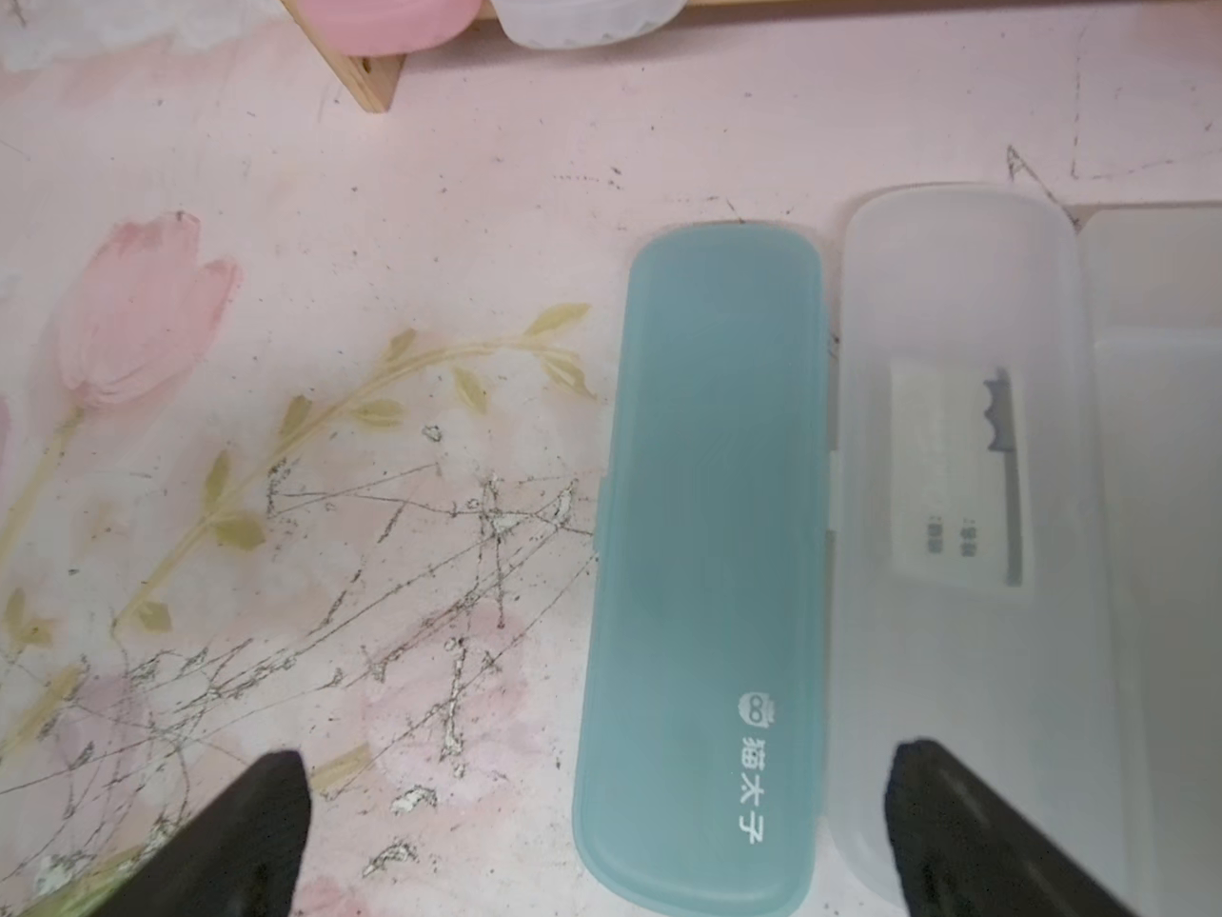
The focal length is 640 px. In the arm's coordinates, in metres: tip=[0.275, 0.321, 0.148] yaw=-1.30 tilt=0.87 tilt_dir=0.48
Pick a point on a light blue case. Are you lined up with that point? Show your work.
Light blue case: at (699, 758)
Spot straight below the gripper: (685, 733)
Offset right in the picture: about 0.004 m
Offset up in the picture: about -0.006 m
Picture right, in the arm's axes = (cos(yaw), sin(yaw)) = (cos(-1.30), sin(-1.30)) = (0.267, -0.964)
Picture up, in the arm's axes = (-sin(yaw), cos(yaw)) = (0.964, 0.267)
Move = offset right * picture right + offset up * picture up = 0.004 * (0.267, -0.964) + (-0.006) * (0.964, 0.267) = (-0.005, -0.005) m
New position = tip + move = (0.275, 0.321) + (-0.005, -0.005) = (0.270, 0.316) m
Distance to move = sqrt((-0.005)^2 + (-0.005)^2) = 0.007 m
Lined up (within 0.02 m)? 0.007 < 0.02, so yes
